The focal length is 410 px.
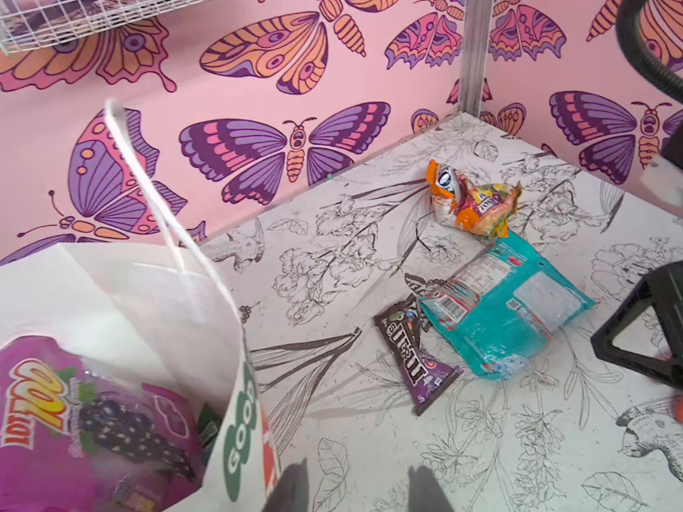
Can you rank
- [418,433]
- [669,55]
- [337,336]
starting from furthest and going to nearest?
[669,55] > [337,336] > [418,433]

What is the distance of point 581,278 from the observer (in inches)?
20.18

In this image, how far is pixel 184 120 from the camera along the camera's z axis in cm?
56.8

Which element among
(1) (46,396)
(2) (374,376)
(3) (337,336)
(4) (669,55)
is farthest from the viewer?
(4) (669,55)

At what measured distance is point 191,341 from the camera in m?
0.282

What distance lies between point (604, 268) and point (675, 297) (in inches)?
13.75

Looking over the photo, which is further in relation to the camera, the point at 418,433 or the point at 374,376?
the point at 374,376

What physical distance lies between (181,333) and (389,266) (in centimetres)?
33.9

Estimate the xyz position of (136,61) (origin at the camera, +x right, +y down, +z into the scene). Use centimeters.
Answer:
(-24.7, -22.1, 50.5)

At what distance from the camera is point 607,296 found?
49.1 cm

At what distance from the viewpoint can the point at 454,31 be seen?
0.744 m

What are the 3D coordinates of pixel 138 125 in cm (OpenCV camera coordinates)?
(-26.1, -15.9, 54.1)

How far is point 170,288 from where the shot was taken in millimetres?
254

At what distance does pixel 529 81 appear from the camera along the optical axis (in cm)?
74.2

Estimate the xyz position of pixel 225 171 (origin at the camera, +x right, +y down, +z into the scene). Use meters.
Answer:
(-0.178, -0.121, 0.636)

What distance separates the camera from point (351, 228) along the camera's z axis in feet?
2.061

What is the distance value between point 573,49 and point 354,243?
0.470 meters

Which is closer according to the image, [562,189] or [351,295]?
[351,295]

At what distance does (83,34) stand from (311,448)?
0.395 meters

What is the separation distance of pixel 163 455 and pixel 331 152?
1.834ft

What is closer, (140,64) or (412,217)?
(140,64)

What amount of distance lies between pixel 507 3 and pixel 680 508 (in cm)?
73.6

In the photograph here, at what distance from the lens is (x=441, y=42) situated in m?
0.737
